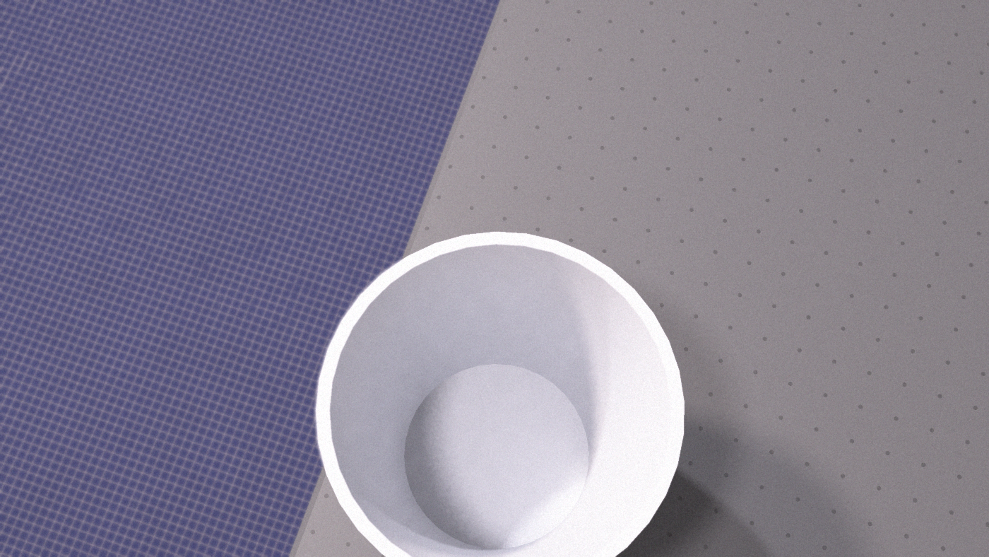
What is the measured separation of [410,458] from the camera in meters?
0.344

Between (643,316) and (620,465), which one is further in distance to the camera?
(620,465)

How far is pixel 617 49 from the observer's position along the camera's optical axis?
38.5 centimetres

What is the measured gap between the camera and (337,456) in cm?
27.3

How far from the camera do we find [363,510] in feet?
0.886

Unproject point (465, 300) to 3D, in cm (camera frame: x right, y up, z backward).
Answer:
(-0.7, -0.6, -31.1)

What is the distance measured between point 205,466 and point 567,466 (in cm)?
85.6

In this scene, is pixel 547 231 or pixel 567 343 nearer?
pixel 567 343

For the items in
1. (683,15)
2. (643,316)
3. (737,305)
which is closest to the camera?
(643,316)

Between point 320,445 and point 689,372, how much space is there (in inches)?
5.00

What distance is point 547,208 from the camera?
37.0 centimetres

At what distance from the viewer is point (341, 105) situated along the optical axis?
124.6 centimetres

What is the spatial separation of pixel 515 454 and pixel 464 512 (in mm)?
21

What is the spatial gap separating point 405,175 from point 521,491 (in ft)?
2.965

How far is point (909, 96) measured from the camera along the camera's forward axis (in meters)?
0.382

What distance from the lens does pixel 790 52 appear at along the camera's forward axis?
38.6cm

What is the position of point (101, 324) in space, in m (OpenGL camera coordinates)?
(-0.377, -0.044, -1.178)
